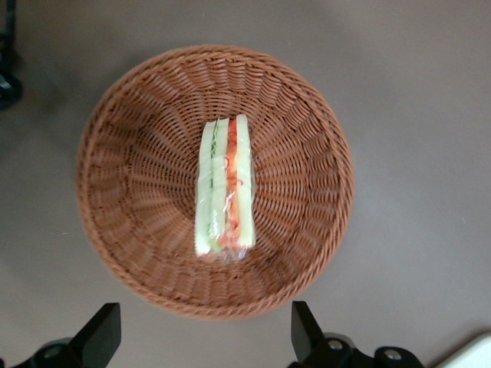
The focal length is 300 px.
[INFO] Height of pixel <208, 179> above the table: 3 inches.
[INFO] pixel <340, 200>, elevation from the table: 2 inches.
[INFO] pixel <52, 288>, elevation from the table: 0 inches.
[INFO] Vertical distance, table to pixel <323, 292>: 0 inches.
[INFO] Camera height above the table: 14 inches.
